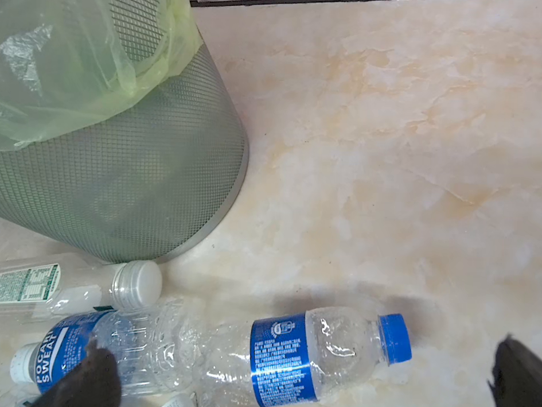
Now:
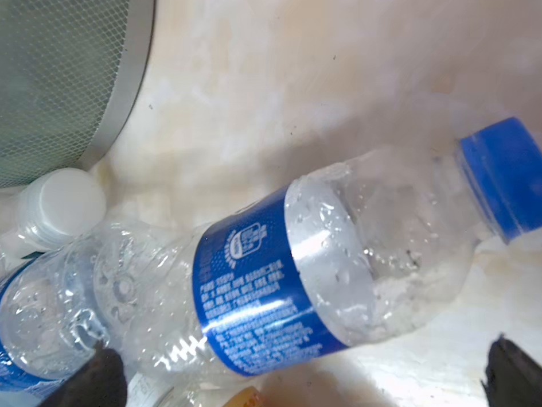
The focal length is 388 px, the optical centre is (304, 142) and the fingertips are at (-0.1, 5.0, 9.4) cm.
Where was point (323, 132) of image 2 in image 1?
[314, 295]
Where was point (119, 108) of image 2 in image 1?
[195, 239]
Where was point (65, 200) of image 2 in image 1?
[148, 281]
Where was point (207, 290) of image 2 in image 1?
[259, 345]
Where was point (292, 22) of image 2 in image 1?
[313, 236]
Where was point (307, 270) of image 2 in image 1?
[310, 346]
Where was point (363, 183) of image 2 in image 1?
[339, 319]
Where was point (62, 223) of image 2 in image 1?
[142, 294]
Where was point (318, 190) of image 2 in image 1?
[321, 315]
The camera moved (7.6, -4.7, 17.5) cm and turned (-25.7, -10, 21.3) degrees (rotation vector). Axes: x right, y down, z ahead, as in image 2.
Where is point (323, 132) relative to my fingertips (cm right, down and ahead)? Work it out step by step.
Match in image 1: (314, 295)
Lens distortion: small, but non-square pixels can throw off triangulation
Depth by eye: about 17.1 cm
Right of the camera = (x - centre x) * depth / focal length = (323 - 304) * 17.1 / 388 = 0.8 cm
Down from the camera = (y - centre y) * depth / focal length = (132 - 142) * 17.1 / 388 = -0.4 cm
Offset = (right, down, depth) - fingertips = (0.8, -0.4, 17.1) - (-0.1, 5.0, 9.4) = (0.9, -5.4, 7.7) cm
Is that point where the fingertips would close? no
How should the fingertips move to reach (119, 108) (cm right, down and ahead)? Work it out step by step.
Match in image 1: (195, 239)
Lens distortion: small
With the camera's turn undone = (195, 239) rotated by (25.7, 10, -21.3) degrees = (275, 84)
Shift in x = 275 - 119 = 156 px
Pixels from centre = 275 - 304 = -29 px
Depth = (focal length * move right - pixels from centre * move ahead) / shift = (388 * 7.6 - (-29) * 17.5) / 156 = (2948.8 - (-507.5)) / 156 = 3456.3 / 156 = 22.2 cm
Right of the camera = (x - centre x) * depth / focal length = (119 - 304) * 22.2 / 388 = -10.6 cm
Down from the camera = (y - centre y) * depth / focal length = (108 - 142) * 22.2 / 388 = -1.9 cm
Offset = (right, down, depth) - fingertips = (-10.6, -1.9, 22.2) - (-0.1, 5.0, 9.4) = (-10.5, -6.9, 12.8) cm
Is that point where the fingertips would close? no
